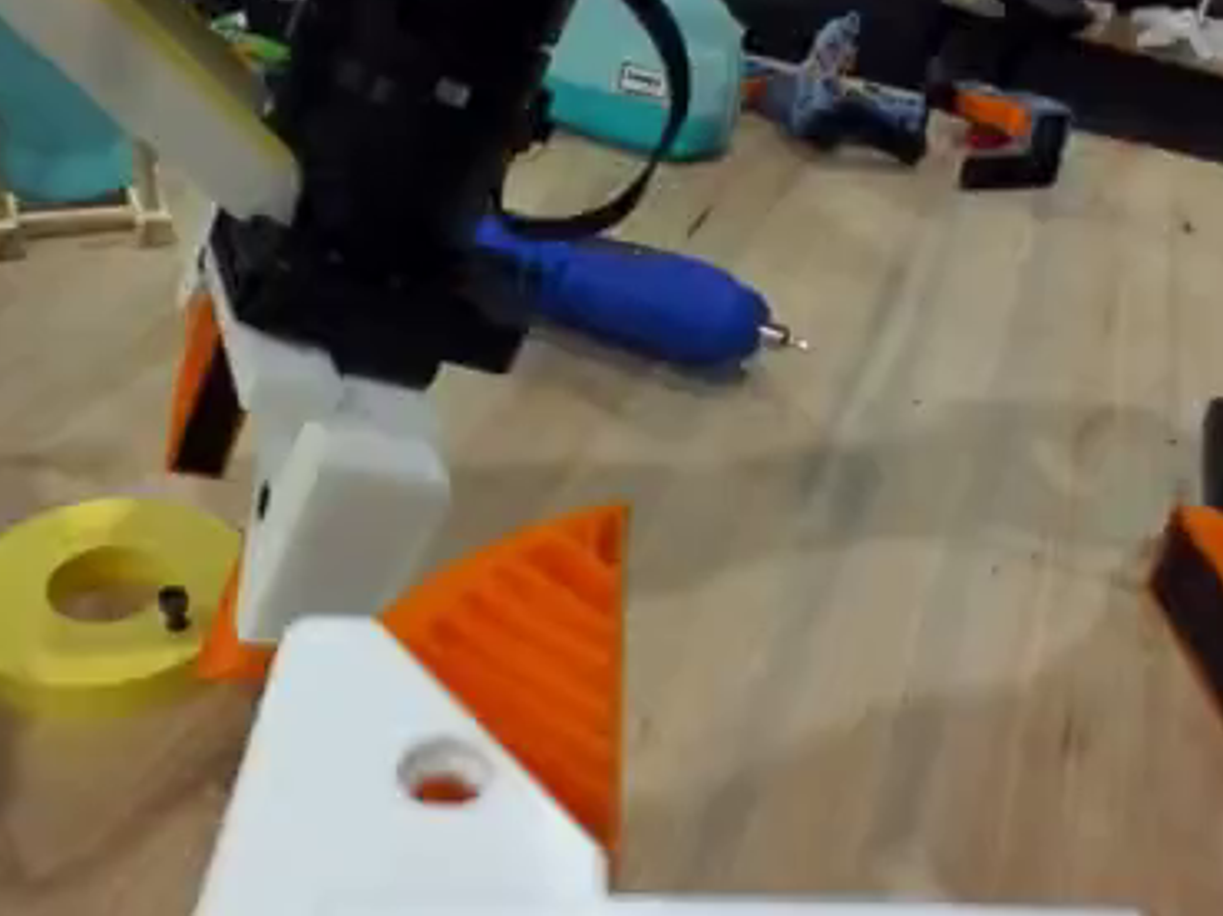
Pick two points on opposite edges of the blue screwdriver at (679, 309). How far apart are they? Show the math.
Physical span ≈ 14.5 cm
Endpoints: (521, 270), (804, 341)
Apparent span = √((804 - 521)² + (341 - 270)²) = 292 px
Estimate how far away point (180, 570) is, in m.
0.389
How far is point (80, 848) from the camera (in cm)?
32.1
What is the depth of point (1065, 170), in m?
0.839
